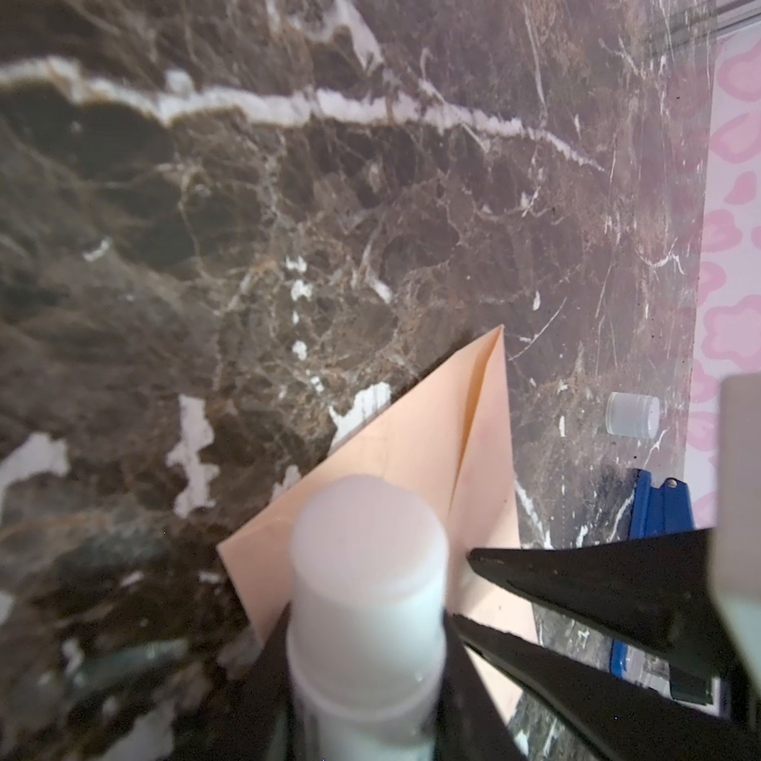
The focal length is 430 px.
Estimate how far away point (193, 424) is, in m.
0.077
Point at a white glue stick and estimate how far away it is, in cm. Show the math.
Location: (370, 545)
Opposite edges: (291, 617), (442, 621)
Size in pixels = √((442 - 291)² + (621 - 617)²) = 151 px
Actual size ≈ 2.1 cm
Distance from the camera = focal length × actual size / size in pixels = 430 × 2.1 / 151 = 6.0 cm
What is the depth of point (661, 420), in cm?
41.9
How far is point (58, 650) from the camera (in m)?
0.065
